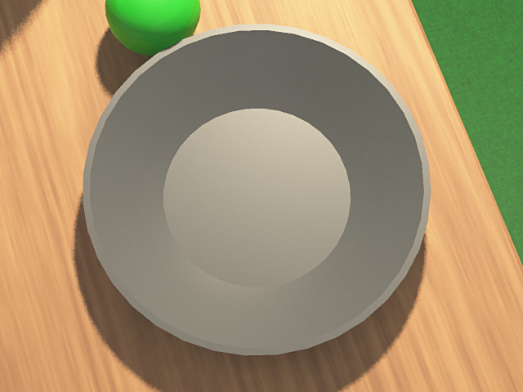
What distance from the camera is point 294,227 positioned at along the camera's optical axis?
48.1 centimetres

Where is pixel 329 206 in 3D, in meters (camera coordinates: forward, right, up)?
(0.483, 0.030, -0.004)

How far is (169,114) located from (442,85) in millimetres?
126

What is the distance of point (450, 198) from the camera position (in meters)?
0.489

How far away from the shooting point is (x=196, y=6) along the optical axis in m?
0.485

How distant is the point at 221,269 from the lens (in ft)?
1.558

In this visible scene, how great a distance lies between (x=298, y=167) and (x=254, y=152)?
0.068 ft

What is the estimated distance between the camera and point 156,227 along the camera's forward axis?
478 mm

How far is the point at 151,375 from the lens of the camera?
46.6cm

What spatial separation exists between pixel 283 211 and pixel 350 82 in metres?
0.064

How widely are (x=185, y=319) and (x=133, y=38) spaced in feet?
0.411

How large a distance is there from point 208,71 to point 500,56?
93.6 cm

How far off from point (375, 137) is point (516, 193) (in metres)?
0.866

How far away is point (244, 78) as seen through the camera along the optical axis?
49.4cm

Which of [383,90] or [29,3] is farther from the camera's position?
[29,3]

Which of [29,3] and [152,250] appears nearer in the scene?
[152,250]

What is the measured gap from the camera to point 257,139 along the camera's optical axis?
1.616 feet

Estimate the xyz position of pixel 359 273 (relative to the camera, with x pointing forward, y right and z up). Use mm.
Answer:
(464, 42, -33)

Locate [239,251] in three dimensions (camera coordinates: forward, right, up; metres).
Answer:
(0.477, -0.010, -0.024)

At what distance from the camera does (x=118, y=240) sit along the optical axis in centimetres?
46.4
